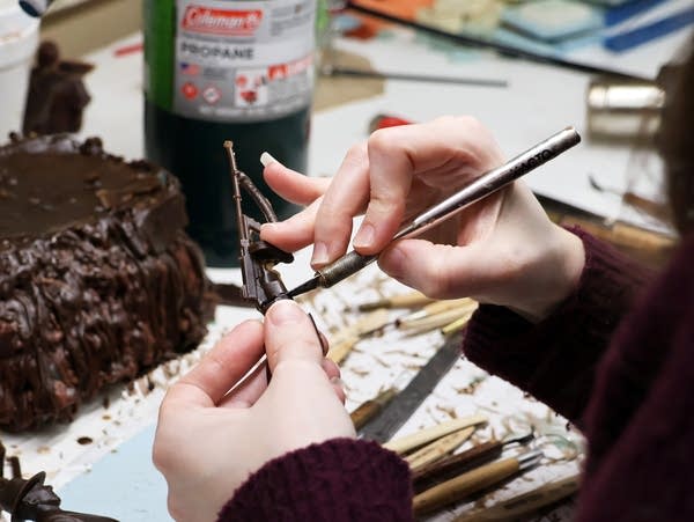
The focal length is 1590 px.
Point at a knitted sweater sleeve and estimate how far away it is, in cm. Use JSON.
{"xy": [560, 335], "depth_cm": 71.8}
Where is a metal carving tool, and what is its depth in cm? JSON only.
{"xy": [450, 206], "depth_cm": 65.2}
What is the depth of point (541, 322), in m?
0.717
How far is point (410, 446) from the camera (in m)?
0.753
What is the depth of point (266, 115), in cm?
88.0
